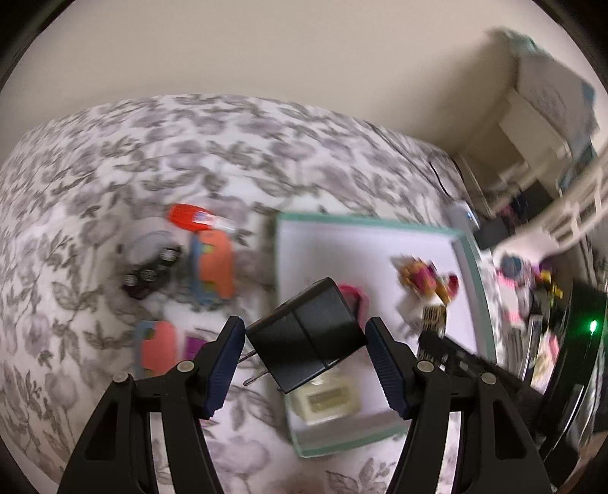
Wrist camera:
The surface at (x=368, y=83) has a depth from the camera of 36 centimeters.
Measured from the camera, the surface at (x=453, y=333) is 26 centimeters away.
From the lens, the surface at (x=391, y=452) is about 18 centimeters away.
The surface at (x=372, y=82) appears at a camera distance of 36 centimeters.
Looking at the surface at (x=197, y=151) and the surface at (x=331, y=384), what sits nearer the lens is the surface at (x=331, y=384).
